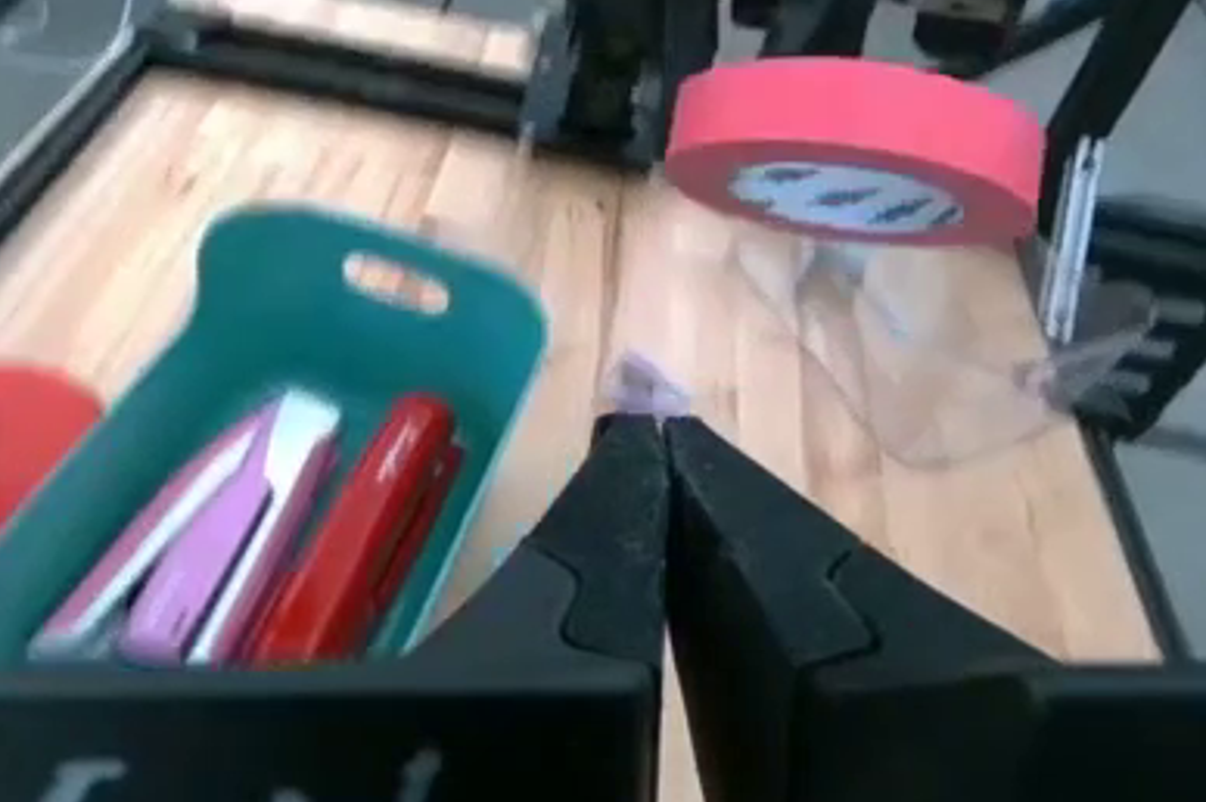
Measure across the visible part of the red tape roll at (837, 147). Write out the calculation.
Real span ~ 10.8 cm
Edge pixels: (672, 131), (1040, 168)
Span in pixels = sqrt((1040 - 672)**2 + (168 - 131)**2) = 370 px
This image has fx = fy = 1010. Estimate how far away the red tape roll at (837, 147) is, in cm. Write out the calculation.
Distance from the camera = focal length * real span / span in pixels = 1010 * 10.8 / 370 = 29.5 cm
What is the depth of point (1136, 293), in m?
0.679
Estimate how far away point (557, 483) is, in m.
0.574
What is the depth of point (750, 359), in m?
0.681
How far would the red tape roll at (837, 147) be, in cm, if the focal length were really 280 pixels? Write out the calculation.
Distance from the camera = focal length * real span / span in pixels = 280 * 10.8 / 370 = 8.2 cm
